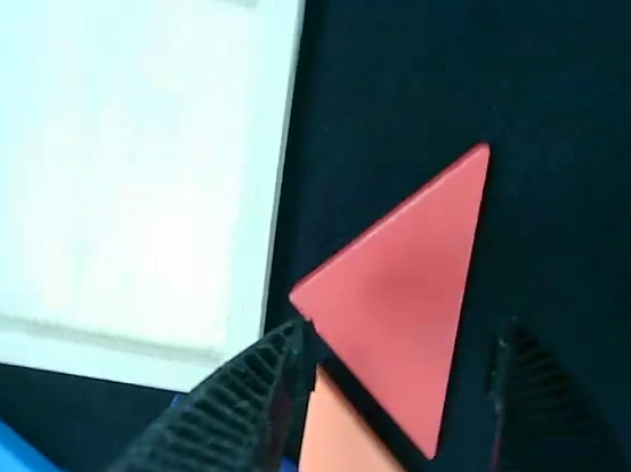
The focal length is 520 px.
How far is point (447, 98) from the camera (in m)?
0.138
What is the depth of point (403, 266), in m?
0.145
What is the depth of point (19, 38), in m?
0.136
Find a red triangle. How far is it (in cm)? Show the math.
Location: (381, 301)
Opposite edges: (310, 274), (461, 302)
Size in pixels = sqrt((461 - 310)^2 + (302 - 274)^2) = 154 px
True size: about 4.4 cm
Depth = focal length * true size / size in pixels = 520 * 4.4 / 154 = 14.9 cm
